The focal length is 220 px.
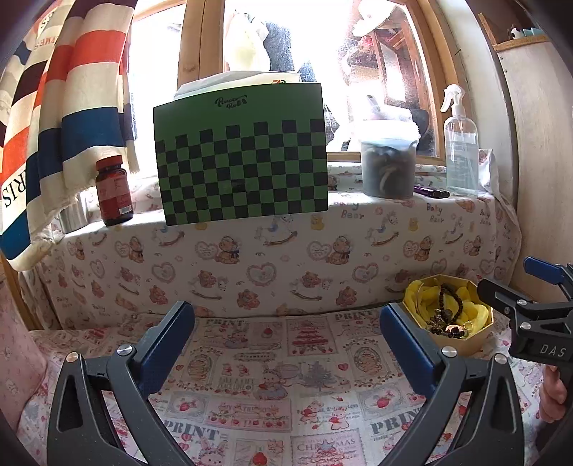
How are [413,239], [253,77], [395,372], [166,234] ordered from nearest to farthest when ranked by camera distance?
1. [395,372]
2. [253,77]
3. [166,234]
4. [413,239]

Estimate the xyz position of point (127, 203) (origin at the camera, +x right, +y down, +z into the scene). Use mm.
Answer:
(-236, -54, 265)

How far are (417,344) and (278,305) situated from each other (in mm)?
228

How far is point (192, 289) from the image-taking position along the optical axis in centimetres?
26.7

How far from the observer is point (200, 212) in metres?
0.21

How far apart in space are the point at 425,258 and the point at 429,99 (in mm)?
398

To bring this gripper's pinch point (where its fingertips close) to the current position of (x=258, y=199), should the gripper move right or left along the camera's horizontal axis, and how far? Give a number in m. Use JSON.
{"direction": "left", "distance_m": 0.026}

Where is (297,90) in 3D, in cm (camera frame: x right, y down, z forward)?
(1.1, -14.0, 17.3)

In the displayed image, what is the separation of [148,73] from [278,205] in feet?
1.53

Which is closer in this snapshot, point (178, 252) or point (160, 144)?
point (160, 144)

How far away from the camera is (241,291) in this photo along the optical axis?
0.27m

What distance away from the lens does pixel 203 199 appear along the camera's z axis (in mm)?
206

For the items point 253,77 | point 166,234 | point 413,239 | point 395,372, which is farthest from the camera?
point 413,239

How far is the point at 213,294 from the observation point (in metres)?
0.27

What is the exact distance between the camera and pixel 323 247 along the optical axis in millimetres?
255

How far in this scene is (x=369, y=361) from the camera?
0.19m

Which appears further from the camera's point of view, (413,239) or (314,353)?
(413,239)

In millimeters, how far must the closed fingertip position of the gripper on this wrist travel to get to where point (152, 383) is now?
90

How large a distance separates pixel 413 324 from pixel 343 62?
0.90 metres

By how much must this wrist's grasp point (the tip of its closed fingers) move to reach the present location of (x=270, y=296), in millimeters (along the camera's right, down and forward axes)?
(-19, 38, 146)

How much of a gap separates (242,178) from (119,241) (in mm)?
200

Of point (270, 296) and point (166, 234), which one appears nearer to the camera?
point (166, 234)

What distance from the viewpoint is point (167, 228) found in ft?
0.78

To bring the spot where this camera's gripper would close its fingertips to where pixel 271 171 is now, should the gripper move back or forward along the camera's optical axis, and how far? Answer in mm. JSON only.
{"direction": "forward", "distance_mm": 70}

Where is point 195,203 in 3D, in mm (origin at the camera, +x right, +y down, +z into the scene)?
(-90, -36, 207)

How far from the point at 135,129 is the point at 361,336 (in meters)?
0.45

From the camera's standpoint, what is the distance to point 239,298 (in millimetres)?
275
